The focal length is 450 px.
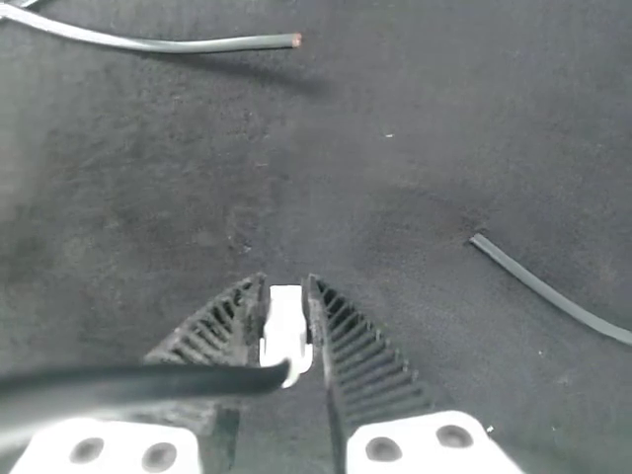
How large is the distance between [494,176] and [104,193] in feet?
0.516

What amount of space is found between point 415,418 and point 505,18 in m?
0.155

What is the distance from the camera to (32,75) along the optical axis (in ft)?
0.592

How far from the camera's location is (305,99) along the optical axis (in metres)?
0.177

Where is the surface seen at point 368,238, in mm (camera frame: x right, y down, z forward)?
(24, 3, 182)

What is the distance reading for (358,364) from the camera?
3.71 inches

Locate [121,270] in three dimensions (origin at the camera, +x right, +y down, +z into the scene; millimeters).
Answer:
(-79, 17, 189)

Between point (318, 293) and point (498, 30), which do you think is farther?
point (498, 30)

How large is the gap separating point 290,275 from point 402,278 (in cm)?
4.6

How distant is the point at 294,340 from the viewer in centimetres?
11.6

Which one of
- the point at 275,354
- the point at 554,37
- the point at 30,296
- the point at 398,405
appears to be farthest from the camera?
the point at 30,296

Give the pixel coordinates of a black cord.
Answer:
(129,386)

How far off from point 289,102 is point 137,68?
0.202 ft

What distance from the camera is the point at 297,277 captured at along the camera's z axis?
18.5 centimetres

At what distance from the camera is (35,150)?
0.184m

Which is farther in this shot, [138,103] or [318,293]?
[138,103]

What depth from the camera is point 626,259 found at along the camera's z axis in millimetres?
178

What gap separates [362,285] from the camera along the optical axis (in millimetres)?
184
